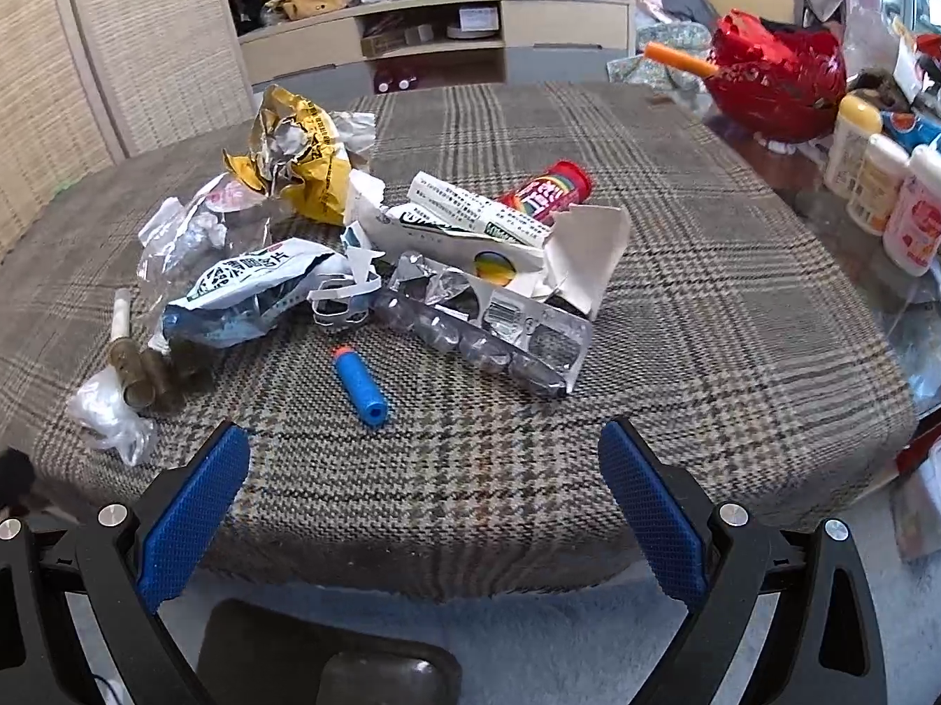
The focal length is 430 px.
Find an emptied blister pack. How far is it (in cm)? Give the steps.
Location: (500, 330)
Edge pixels: (385, 287), (581, 365)
Span in pixels = sqrt((581 - 385)^2 + (365 - 287)^2) = 211 px
True span ≈ 9.4 cm
Depth = focal length * true span / span in pixels = 430 * 9.4 / 211 = 19.2 cm
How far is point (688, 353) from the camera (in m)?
0.176
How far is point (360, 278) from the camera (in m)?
0.201
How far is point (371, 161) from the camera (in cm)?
36.6
